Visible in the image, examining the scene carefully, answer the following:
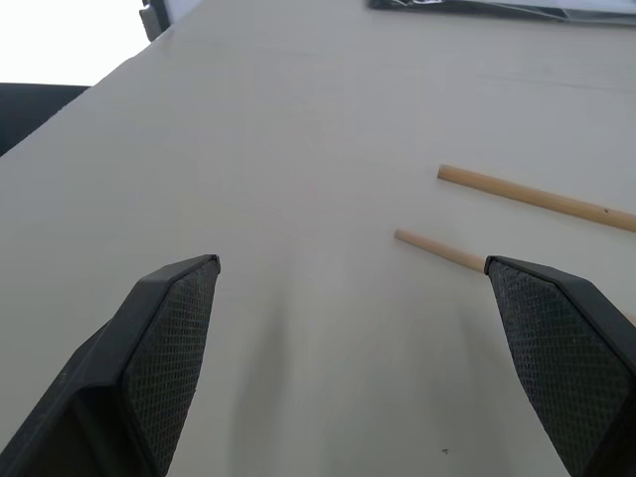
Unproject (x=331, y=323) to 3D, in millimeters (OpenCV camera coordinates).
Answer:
(5, 31, 149)

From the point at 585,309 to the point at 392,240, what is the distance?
4.49 inches

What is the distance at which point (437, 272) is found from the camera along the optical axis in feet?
0.545

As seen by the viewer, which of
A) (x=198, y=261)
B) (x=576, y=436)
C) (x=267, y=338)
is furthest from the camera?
(x=267, y=338)

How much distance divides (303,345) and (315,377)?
0.013 meters

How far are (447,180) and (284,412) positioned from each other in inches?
5.77

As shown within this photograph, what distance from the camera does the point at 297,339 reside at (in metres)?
0.144

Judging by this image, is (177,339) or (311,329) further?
(311,329)

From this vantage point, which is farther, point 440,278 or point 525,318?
point 440,278

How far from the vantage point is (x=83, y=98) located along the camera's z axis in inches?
10.56

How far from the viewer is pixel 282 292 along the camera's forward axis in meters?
0.157

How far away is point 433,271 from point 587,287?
9.3cm

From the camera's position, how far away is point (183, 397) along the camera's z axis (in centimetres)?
7.5

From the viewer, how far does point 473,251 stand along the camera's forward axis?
0.578 ft

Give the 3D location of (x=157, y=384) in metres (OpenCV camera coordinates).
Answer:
(-0.027, 0.024, 0.065)

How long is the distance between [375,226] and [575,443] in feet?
0.418

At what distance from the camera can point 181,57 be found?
1.035ft

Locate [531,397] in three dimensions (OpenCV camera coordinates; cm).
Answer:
(4.5, 3.3, 8.2)

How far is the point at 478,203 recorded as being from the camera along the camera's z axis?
19.9 centimetres

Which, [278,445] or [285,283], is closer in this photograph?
[278,445]

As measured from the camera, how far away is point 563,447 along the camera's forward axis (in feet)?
0.231

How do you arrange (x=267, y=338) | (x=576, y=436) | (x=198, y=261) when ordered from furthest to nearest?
(x=267, y=338)
(x=198, y=261)
(x=576, y=436)

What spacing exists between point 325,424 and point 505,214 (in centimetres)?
13.6
